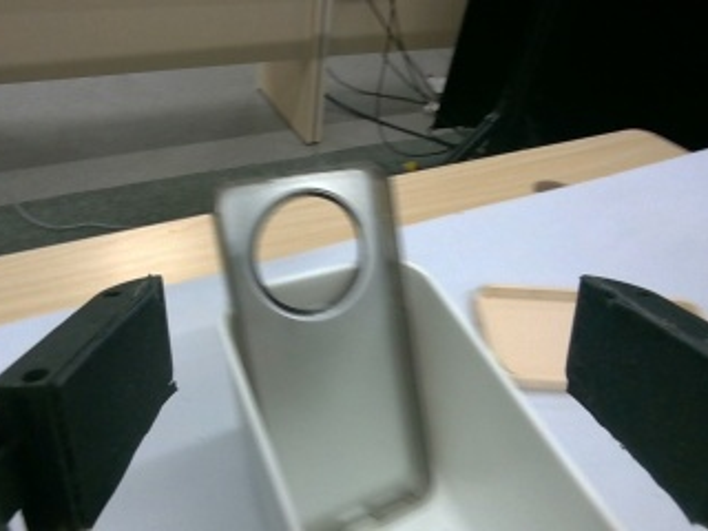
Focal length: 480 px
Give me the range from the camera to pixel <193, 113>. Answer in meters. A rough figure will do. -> 1.95
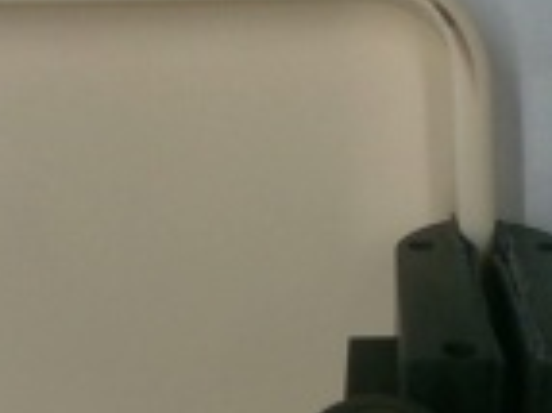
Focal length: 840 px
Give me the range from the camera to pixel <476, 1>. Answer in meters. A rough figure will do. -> 0.11
